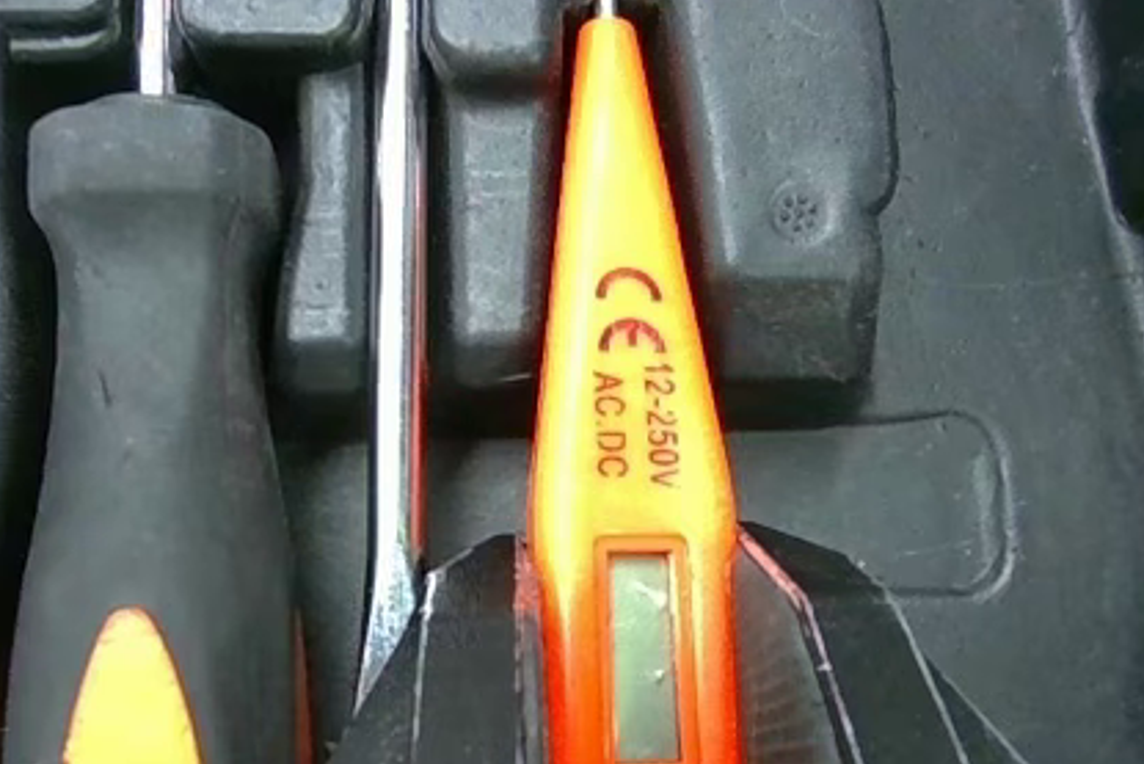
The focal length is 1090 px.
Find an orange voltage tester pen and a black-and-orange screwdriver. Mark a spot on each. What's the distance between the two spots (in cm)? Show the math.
Orange voltage tester pen: pixel (640, 404), depth: about 9.6 cm
Black-and-orange screwdriver: pixel (144, 627), depth: about 8.7 cm
Gap in the image plane: about 4.5 cm
Depth gap = 9.6 - 8.7 = 0.9 cm
Distance = sqrt(gap in the image plane^2 + depth gap^2) = sqrt(4.5^2 + 0.9^2) = 4.6 cm
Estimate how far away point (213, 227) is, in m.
0.10
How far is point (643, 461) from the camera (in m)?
0.09
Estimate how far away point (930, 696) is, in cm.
7.0
